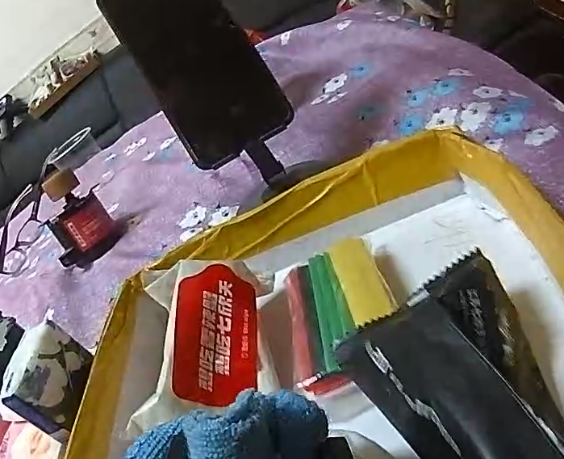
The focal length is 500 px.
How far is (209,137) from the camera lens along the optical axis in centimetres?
33.7

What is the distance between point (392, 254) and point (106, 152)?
65.6cm

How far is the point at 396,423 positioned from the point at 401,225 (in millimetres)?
142

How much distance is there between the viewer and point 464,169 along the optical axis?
0.853 feet

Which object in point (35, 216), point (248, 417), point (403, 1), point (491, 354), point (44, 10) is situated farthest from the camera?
point (44, 10)

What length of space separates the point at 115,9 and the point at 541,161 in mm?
295

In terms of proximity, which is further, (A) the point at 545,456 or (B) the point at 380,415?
(B) the point at 380,415

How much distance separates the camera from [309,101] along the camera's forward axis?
489 millimetres

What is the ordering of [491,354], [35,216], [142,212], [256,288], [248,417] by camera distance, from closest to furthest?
[248,417] → [491,354] → [256,288] → [142,212] → [35,216]

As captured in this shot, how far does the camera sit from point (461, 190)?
0.901 feet

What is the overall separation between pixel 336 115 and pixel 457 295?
27.9cm

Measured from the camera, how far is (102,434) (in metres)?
0.225

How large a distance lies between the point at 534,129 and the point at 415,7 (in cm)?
109.4

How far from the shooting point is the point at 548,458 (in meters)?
0.107

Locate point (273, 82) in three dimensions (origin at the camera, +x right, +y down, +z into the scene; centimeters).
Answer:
(-0.5, -10.2, 33.2)

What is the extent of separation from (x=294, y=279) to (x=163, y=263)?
0.094 metres

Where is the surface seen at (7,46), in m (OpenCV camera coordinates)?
(-1.032, -0.760, 1.632)

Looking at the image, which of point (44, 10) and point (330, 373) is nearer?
point (330, 373)

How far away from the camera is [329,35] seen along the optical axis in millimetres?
577

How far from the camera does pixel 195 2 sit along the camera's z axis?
323 millimetres

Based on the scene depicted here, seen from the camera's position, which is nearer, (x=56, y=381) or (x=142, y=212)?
(x=56, y=381)

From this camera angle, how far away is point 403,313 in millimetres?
180

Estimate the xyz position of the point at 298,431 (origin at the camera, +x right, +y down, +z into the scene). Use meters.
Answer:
(0.004, 0.045, 0.106)
